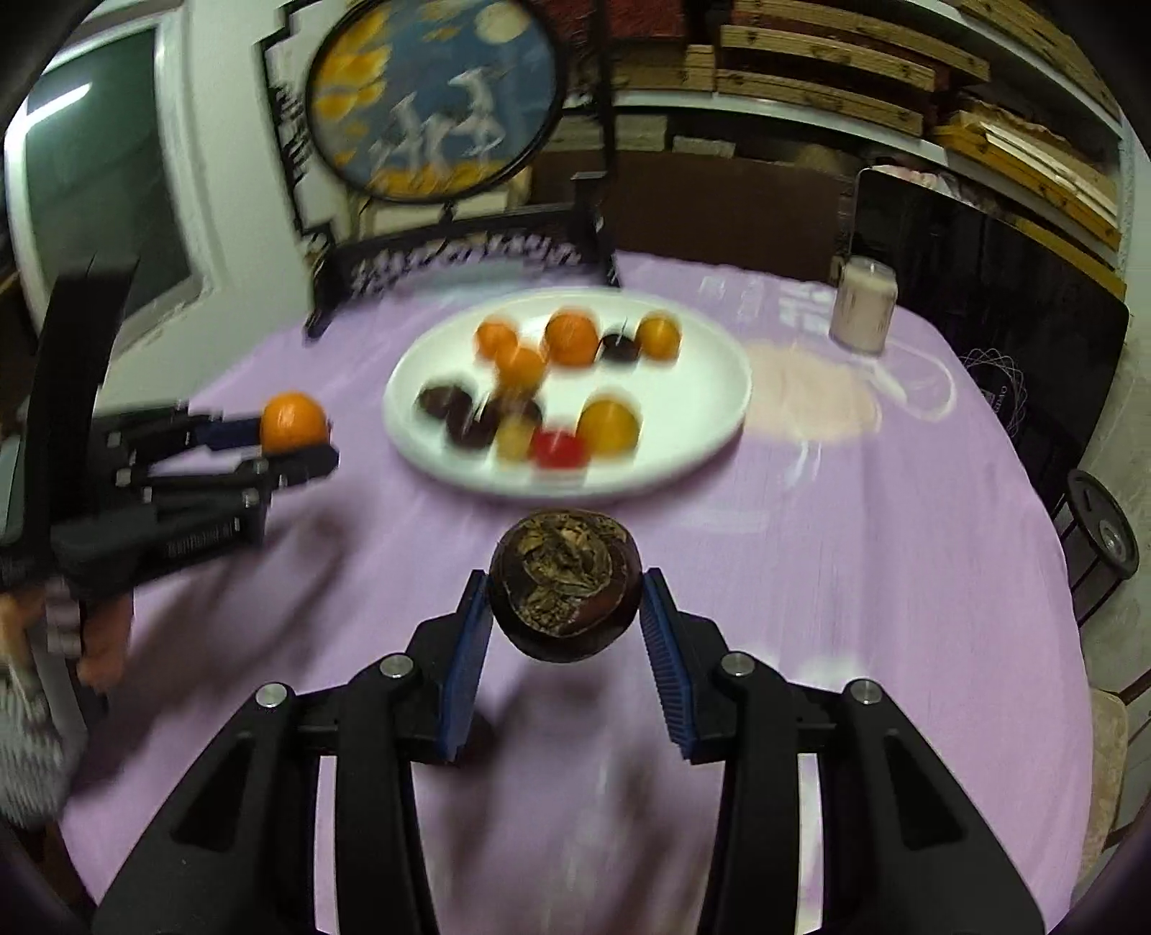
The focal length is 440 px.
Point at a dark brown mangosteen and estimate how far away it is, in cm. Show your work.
Pixel: (565, 593)
Endpoints: (488, 587), (641, 587)
Size in the image = 641 - 488 = 153 px
Actual size: about 3.9 cm
Distance from the camera = focal length * actual size / size in the image = 440 * 3.9 / 153 = 11.2 cm
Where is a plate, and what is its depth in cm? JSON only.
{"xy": [719, 375], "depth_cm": 30.7}
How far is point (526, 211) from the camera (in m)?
0.46
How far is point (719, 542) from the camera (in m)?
0.22
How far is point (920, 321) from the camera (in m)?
0.43
